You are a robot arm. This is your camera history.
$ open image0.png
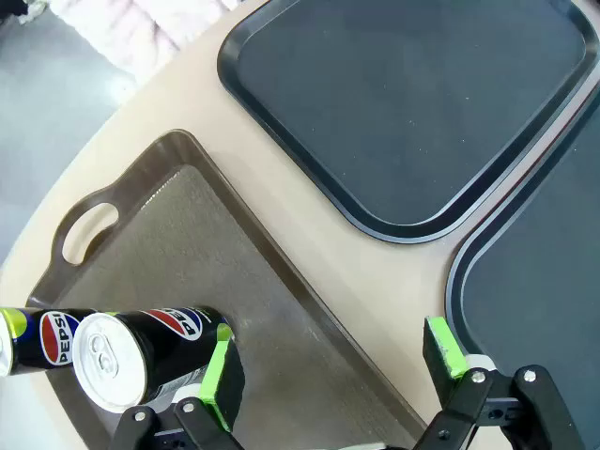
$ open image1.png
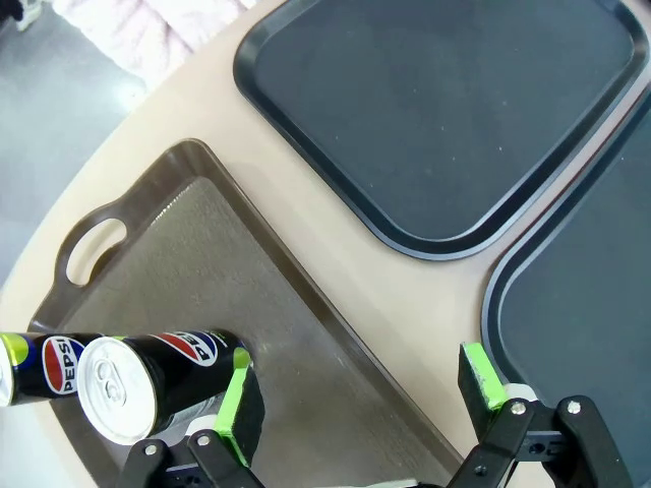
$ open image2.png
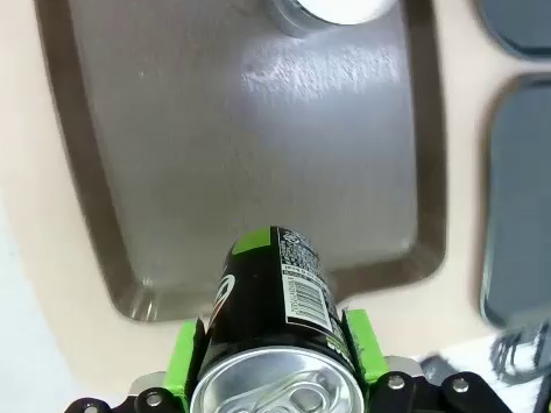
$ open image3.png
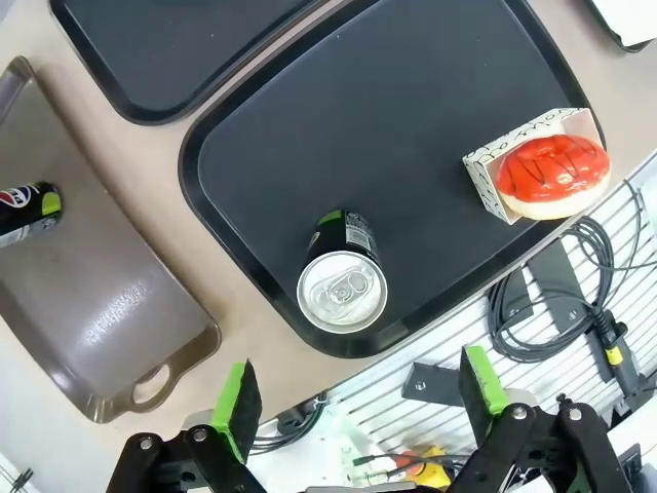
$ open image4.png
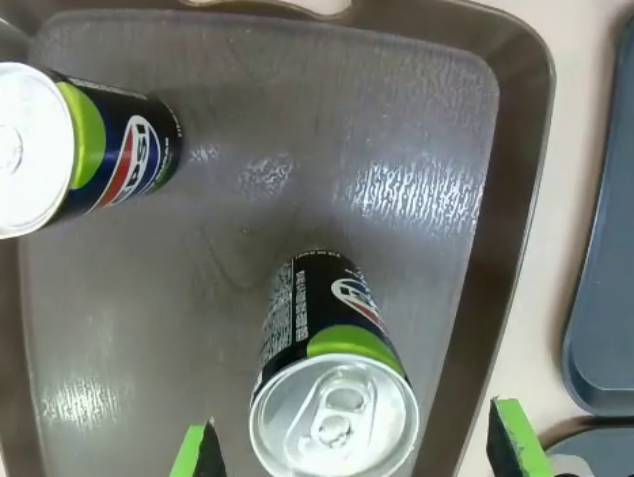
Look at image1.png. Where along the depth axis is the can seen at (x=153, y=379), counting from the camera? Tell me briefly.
14.2 cm.
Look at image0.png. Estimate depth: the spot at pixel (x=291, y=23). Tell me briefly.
Roughly 28.4 cm from the viewpoint.
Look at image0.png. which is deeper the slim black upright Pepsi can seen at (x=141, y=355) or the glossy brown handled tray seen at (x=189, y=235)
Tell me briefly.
The glossy brown handled tray, I'd say.
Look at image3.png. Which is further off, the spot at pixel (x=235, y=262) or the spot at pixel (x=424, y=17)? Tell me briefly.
The spot at pixel (x=235, y=262).
